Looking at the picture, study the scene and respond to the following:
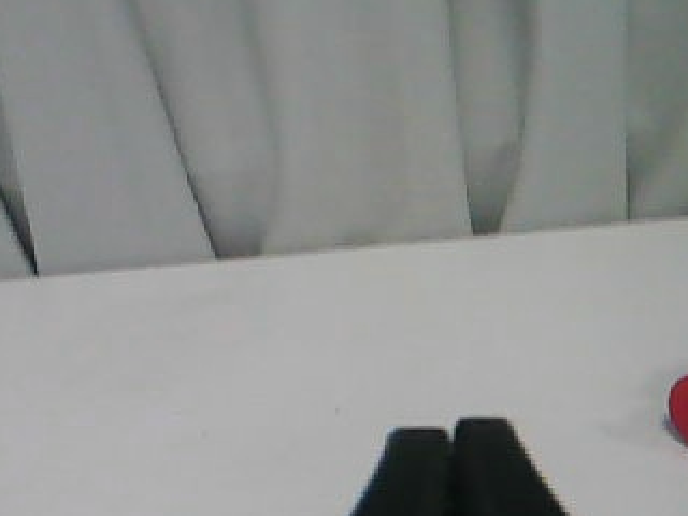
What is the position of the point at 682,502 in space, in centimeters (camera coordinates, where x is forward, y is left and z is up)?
(43.8, -14.4, -10.4)

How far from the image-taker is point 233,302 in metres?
0.64

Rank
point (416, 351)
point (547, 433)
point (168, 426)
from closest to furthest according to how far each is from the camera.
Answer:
point (547, 433)
point (168, 426)
point (416, 351)

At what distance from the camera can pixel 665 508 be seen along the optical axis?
435 mm

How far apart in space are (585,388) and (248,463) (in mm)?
168

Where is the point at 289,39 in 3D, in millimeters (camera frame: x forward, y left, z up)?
(616, 31, 126)

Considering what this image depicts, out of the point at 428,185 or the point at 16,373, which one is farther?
the point at 428,185

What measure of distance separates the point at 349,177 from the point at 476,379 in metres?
0.18

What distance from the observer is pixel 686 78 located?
631 millimetres

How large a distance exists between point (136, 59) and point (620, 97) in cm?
28.6

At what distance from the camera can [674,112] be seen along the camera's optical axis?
64.4 cm

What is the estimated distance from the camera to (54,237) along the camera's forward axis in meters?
0.68

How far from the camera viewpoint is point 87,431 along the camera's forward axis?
537mm

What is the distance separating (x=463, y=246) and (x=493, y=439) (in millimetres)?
568

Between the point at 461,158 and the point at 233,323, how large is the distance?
0.564 feet

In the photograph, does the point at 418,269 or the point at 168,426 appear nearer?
the point at 168,426

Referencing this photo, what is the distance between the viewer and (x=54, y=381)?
0.58 m

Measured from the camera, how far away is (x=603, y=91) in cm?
62.4

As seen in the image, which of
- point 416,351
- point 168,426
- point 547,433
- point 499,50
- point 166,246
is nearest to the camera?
point 547,433

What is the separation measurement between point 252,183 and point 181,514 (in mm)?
255

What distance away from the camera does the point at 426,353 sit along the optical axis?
566mm

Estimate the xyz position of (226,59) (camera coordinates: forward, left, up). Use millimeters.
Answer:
(630, 68, 117)
